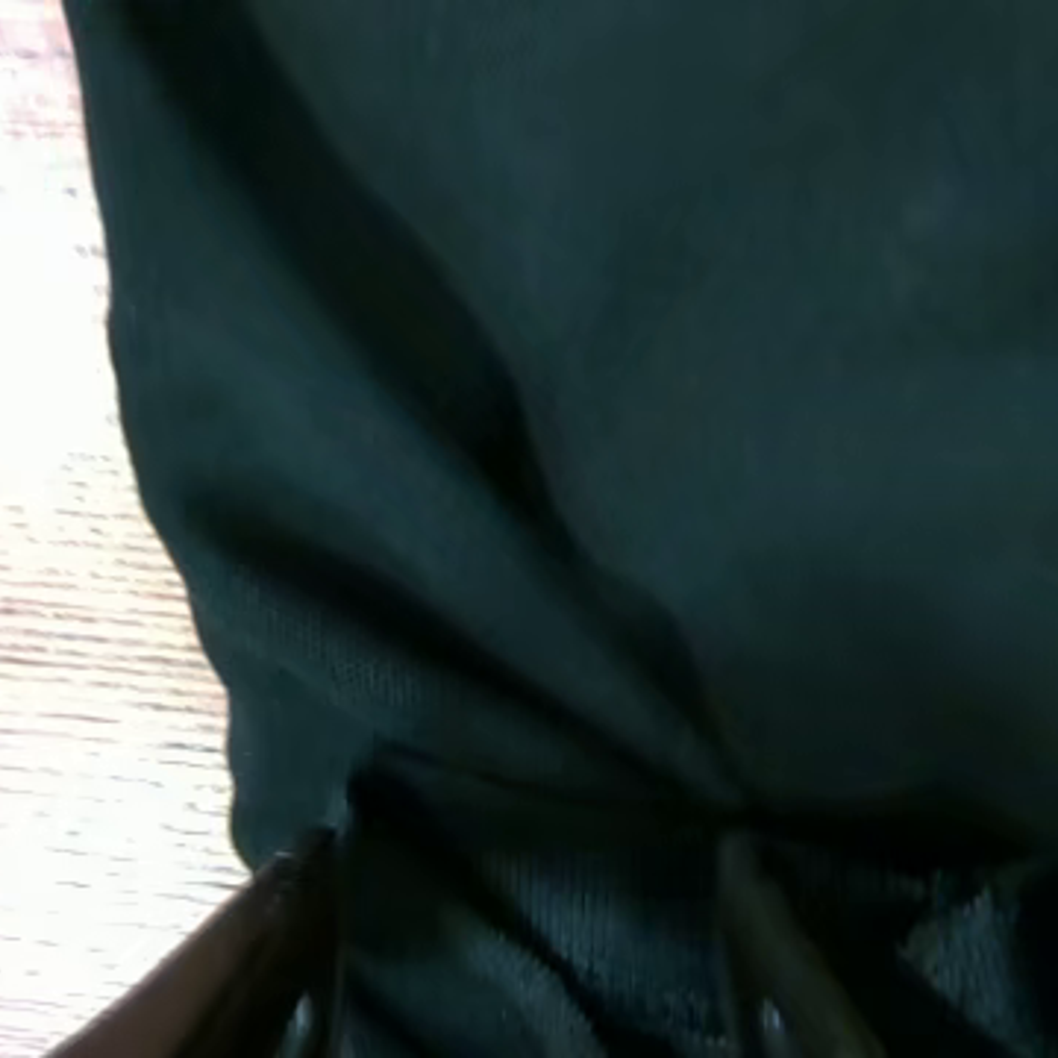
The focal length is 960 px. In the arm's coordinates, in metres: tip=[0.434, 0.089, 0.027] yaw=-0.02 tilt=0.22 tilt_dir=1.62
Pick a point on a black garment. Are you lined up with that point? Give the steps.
Black garment: at (812, 386)
Spot straight below the gripper: (555, 773)
Gap right in the image ≈ 0.029 m
Gap up in the image ≈ 0.048 m
Image right, in the arm's axes = (cos(yaw), sin(yaw)) = (cos(-0.02), sin(-0.02)) = (1.000, -0.020)
Image up, in the arm's axes = (-sin(yaw), cos(yaw)) = (0.020, 1.000)
Move = gap right * image right + gap up * image up = 0.029 * (1.000, -0.020) + 0.048 * (0.020, 1.000) = (0.030, 0.047) m
New position = tip + move = (0.434, 0.089) + (0.030, 0.047) = (0.464, 0.136) m
Distance to move = sqrt(0.030^2 + 0.047^2) = 0.056 m
Lined up (within 0.02 m)? 0.056 >= 0.02, so no
